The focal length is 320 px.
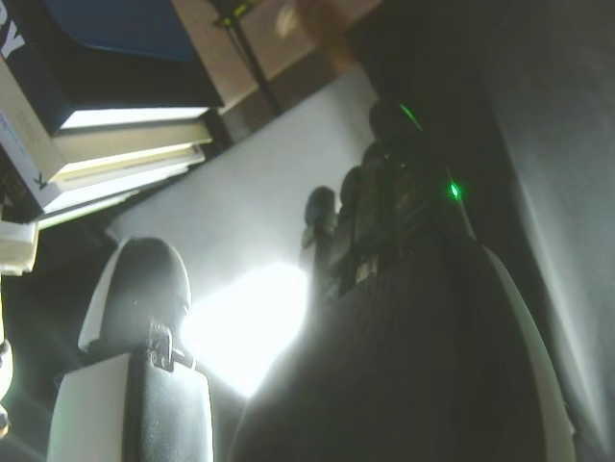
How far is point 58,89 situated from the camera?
0.585 ft

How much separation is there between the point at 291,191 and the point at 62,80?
0.264 m

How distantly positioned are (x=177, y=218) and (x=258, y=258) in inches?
5.98

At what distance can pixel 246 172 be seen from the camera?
0.434 metres

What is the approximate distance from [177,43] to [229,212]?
0.237 meters

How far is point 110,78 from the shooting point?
0.674 ft

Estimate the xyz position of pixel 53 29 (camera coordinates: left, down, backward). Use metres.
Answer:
(0.165, -0.130, -0.183)

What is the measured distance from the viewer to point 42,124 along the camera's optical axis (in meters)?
0.191

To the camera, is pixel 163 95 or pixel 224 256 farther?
pixel 224 256

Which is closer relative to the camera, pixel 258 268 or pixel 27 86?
pixel 27 86

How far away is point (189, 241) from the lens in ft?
1.689

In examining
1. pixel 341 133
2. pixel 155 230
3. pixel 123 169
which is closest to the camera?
pixel 123 169

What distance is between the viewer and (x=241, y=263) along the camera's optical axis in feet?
1.618

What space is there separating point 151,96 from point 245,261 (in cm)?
29.2

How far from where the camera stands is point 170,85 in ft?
0.815

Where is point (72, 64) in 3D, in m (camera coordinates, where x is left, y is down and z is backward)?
(0.155, -0.109, -0.187)

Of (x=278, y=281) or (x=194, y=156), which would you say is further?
(x=278, y=281)

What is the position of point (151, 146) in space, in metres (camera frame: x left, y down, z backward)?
(0.144, -0.080, -0.255)

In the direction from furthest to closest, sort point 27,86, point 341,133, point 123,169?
point 341,133, point 123,169, point 27,86

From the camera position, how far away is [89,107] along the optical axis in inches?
7.40

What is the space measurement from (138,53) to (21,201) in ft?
0.472

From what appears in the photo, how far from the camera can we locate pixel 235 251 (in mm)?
489

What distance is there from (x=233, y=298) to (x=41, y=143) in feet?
1.194
